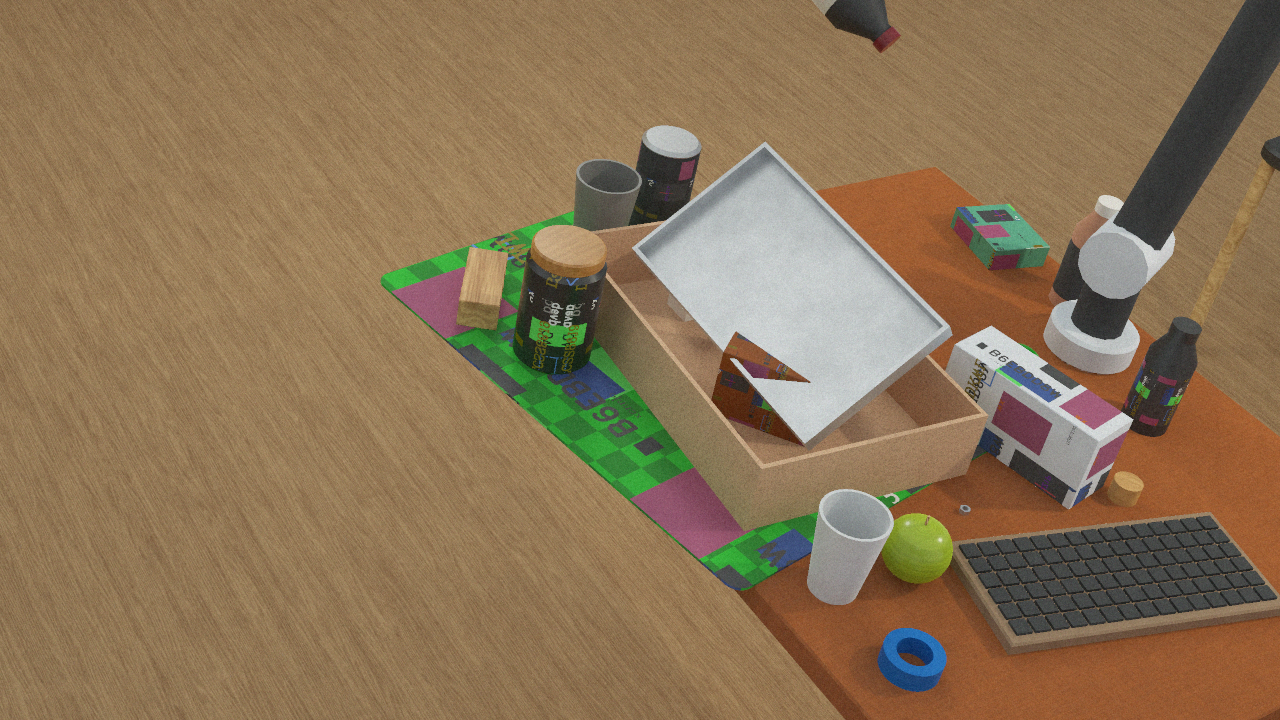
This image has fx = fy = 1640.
What is the depth value of the tray? A rough figure will do. Reply in plain English.

I'd estimate 5 ft.

The jar is how far from the camera? A rough figure will do. Reply in plain English.

Looks like 5 ft.

Please check if the box at (999, 237)'s width goes beyond 0.56 ft. (yes/no)

No.

